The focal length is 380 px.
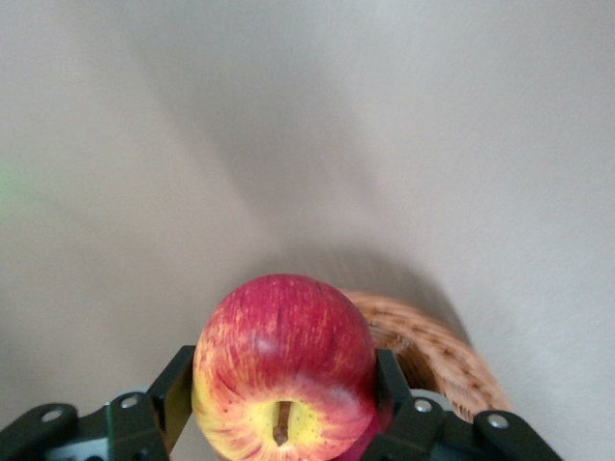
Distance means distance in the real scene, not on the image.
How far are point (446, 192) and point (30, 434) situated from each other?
0.274m

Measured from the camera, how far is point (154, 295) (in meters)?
0.381

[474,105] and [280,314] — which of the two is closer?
[280,314]

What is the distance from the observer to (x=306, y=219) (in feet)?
1.058

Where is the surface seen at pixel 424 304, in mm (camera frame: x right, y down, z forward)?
(97, 61, 307)

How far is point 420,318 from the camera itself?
24.5 centimetres

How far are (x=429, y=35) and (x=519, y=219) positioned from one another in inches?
5.95

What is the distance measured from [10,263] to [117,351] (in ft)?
0.540

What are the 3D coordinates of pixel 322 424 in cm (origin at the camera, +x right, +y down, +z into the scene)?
(0.5, 6.8, 13.0)

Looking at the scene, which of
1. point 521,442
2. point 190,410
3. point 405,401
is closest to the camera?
point 521,442

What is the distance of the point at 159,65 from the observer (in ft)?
1.099

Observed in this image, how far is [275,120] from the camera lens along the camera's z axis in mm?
315

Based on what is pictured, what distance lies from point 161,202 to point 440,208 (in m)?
0.253

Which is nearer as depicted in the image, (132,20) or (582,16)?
(582,16)

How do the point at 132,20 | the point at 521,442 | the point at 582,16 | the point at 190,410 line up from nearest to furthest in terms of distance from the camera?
1. the point at 521,442
2. the point at 190,410
3. the point at 582,16
4. the point at 132,20

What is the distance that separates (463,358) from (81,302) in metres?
0.389

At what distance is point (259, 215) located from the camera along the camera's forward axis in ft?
1.094

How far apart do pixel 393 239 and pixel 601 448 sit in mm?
230

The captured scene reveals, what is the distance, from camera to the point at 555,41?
252mm

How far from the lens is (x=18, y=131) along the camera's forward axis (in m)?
0.393

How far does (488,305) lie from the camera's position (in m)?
0.293

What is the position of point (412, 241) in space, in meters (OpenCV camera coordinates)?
(0.084, 0.009, 0.301)

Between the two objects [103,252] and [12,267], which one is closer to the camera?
[103,252]
